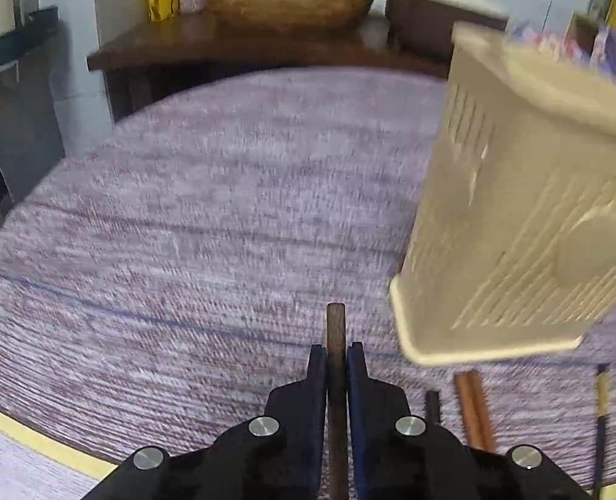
Relative to the camera, the round table at (166, 229) sits at a depth of 0.249 m.
From the lens, the cream slotted holder at (556, 229) is about 0.113 m away.
The direct distance between the cream slotted holder at (556, 229) and the round table at (166, 229) works out to 0.232 m.
